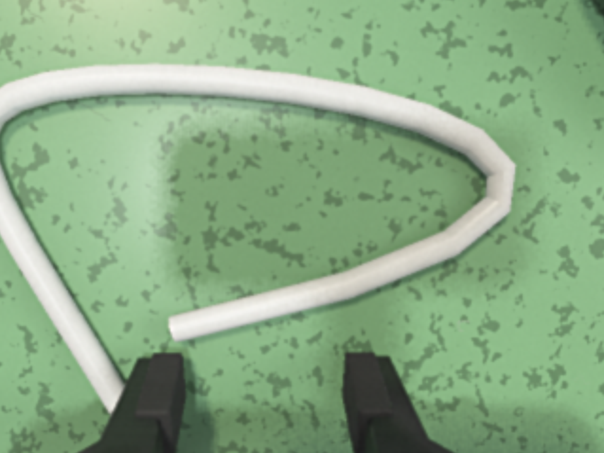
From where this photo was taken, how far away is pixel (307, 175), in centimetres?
12.4
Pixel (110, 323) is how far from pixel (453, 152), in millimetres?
84
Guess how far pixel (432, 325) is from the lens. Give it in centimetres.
12.8
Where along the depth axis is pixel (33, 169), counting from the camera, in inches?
4.7
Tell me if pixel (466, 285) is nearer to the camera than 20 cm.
Yep
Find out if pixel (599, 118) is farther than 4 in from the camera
Yep
